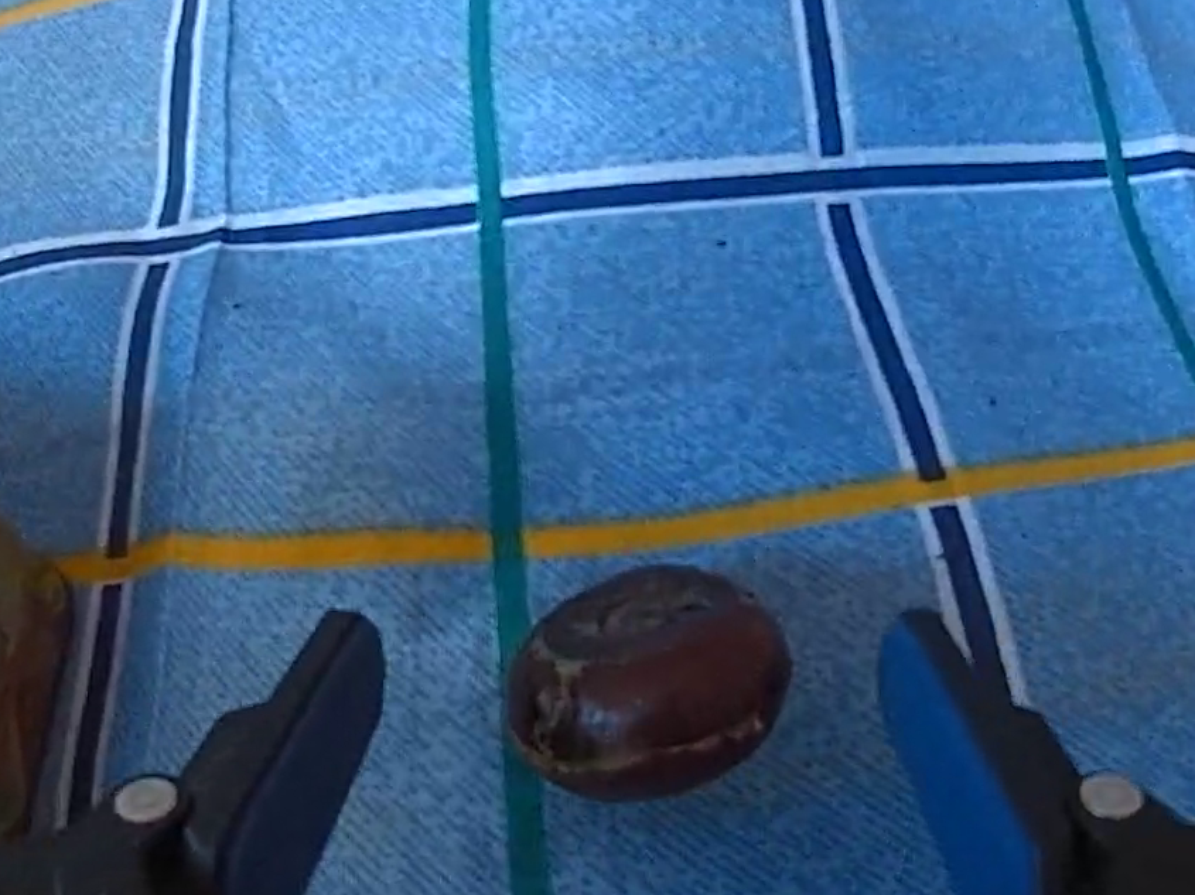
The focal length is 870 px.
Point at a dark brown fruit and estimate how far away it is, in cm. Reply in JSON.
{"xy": [651, 683], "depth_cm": 10.1}
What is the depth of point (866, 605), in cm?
13.9
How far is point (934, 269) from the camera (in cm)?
18.2
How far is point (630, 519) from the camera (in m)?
0.15
